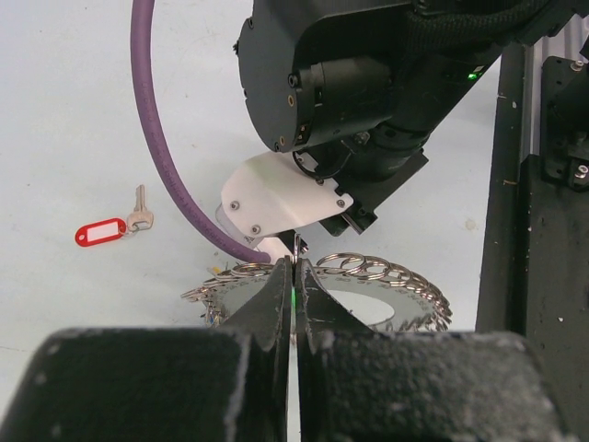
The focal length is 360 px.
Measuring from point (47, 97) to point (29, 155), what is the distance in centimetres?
8.5

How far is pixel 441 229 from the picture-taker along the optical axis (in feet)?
1.191

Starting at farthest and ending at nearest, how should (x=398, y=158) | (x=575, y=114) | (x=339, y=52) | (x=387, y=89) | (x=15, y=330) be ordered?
(x=575, y=114)
(x=15, y=330)
(x=398, y=158)
(x=387, y=89)
(x=339, y=52)

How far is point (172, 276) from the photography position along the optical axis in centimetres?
33.2

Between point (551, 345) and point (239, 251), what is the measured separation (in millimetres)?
295

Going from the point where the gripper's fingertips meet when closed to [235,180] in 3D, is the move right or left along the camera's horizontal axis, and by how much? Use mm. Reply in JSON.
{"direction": "left", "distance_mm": 36}

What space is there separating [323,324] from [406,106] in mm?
134

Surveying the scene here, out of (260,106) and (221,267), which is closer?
(260,106)

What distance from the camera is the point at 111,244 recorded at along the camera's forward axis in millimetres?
345

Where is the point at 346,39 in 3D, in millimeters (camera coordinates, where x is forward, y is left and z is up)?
(131, -18, 67)

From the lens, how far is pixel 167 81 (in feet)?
1.446

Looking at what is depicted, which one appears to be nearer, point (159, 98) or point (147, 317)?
point (147, 317)

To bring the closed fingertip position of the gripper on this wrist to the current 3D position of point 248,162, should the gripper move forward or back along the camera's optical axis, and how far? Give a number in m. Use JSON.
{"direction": "forward", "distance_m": 0.071}

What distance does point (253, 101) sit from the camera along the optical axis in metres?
0.166

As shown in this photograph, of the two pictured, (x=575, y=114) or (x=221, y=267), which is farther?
(x=575, y=114)

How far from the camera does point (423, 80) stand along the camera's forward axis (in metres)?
0.164

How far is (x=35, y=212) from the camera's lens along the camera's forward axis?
1.171 ft

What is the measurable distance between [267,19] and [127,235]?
0.282m

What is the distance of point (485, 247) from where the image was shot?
0.364 m

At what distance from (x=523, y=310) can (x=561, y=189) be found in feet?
0.498

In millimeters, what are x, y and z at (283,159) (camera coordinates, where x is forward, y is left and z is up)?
(230, 9, 41)

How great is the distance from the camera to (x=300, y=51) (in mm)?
125

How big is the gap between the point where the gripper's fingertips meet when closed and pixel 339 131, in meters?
0.063

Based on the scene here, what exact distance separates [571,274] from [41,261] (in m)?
0.504

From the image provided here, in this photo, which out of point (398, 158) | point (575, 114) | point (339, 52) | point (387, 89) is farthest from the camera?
point (575, 114)

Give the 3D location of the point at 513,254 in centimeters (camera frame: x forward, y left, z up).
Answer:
(36.6, -22.1, -3.2)

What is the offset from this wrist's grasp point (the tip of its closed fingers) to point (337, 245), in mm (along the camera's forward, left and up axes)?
(202, -40, -3)
